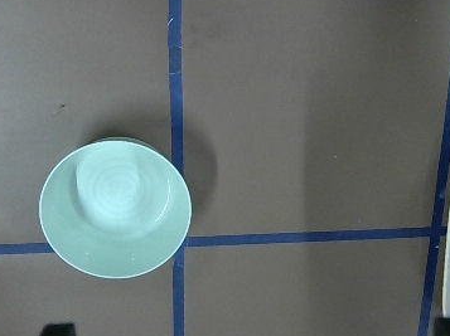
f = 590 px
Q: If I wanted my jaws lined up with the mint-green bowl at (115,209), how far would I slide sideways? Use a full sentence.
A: For the fingers to line up with the mint-green bowl at (115,209), the hand should shift 94 mm left.
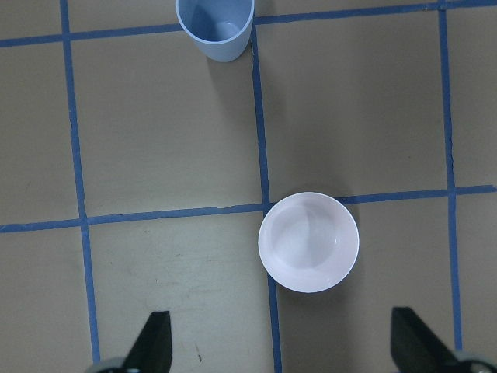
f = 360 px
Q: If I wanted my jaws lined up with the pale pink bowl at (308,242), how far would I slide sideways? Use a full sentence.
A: For the fingers to line up with the pale pink bowl, the hand should shift 62 mm right.
